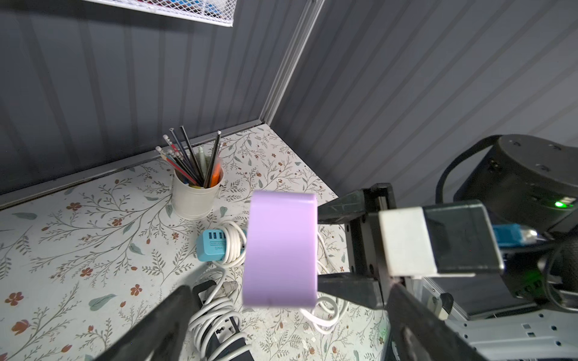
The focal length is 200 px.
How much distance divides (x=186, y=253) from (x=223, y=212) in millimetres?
120

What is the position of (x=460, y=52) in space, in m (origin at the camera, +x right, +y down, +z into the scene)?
(0.401, -0.281, 0.473)

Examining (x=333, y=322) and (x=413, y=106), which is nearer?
(x=333, y=322)

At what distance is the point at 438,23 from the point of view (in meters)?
0.475

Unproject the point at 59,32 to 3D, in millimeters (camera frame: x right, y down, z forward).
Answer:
(-319, -193, 281)

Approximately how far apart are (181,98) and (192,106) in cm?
4.6

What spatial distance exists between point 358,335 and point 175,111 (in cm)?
68.3

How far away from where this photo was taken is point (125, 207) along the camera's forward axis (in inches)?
16.41

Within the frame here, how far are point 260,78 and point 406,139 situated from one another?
1.613ft

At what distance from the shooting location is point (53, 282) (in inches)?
12.32

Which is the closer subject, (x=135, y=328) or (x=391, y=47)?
(x=135, y=328)

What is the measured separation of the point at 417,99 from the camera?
1.800 ft

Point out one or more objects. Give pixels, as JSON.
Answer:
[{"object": "power strip", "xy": [280, 249]}]

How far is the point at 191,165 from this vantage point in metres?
0.430

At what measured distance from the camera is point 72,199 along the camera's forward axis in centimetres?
38.4

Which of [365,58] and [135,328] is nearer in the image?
[135,328]

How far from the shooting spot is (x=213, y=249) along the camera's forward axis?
38.6 cm

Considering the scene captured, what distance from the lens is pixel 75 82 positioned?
32.9 cm
